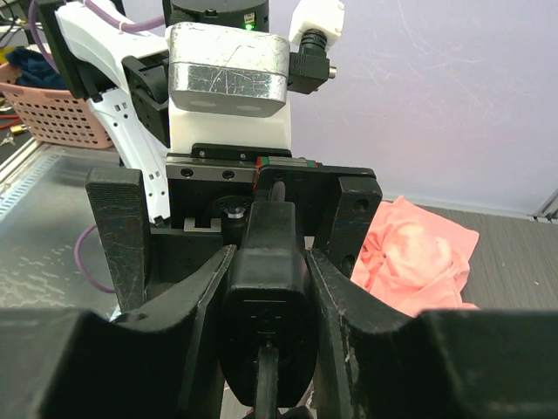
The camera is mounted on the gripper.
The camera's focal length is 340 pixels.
Next: the point at (438,46) or the point at (345,106), which is closer to the camera?
The point at (438,46)

Tell me the distance from the viewpoint to the point at (415,196). A rough figure will do.
83 cm

quick q: the point at (359,299) under 4 cm from the cam?
No

distance camera the point at (412,308)
A rough figure will do.
53 cm

Please report the distance between the lens and the point at (96,247). A rough figure will do.
67 cm

Depth estimate for the point at (241,313), please. A rough figure will do.
9 cm

How far apart, point to point, are the point at (241,313) and the point at (345,106)? A rough figure will do.
67 cm

